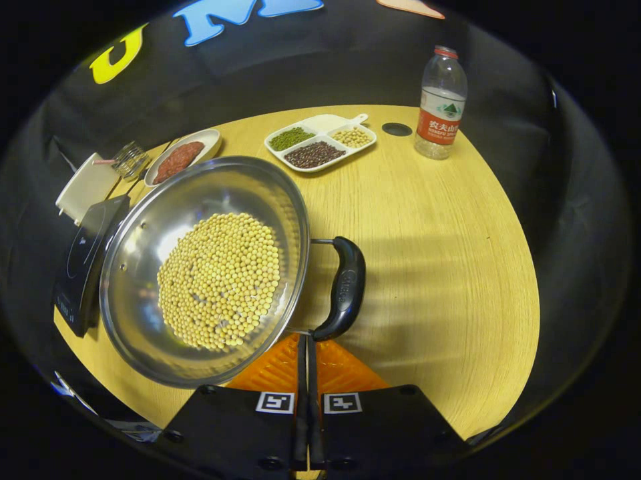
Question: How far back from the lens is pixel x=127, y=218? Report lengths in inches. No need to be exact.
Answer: about 8 inches

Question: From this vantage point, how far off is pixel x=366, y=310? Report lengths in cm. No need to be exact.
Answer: about 17 centimeters

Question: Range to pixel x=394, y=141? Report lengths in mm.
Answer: about 303 millimeters

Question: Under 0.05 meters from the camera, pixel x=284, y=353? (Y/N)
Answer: N

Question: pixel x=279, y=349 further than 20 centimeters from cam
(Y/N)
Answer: N

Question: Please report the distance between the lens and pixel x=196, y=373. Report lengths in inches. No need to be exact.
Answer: about 5 inches

